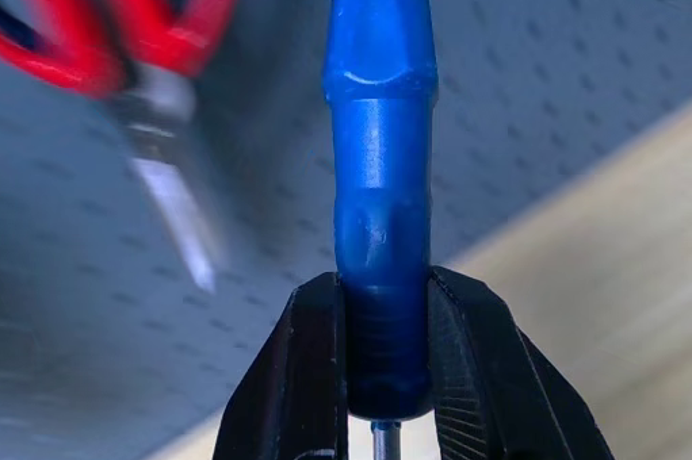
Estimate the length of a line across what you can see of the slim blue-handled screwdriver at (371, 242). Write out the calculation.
Real size ≈ 1.7 cm
Opposite edges: (335, 242), (428, 242)
Size in the image = 428 − 335 = 93 px
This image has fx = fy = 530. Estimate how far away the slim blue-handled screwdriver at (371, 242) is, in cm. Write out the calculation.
Distance = focal length × real size ÷ size in the image = 530 × 1.7 ÷ 93 = 9.7 cm
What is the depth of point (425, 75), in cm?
9.2
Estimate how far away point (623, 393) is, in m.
0.242
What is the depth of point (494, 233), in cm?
32.7
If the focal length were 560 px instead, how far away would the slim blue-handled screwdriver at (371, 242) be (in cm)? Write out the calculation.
Distance = focal length × real size ÷ size in the image = 560 × 1.7 ÷ 93 = 10.2 cm
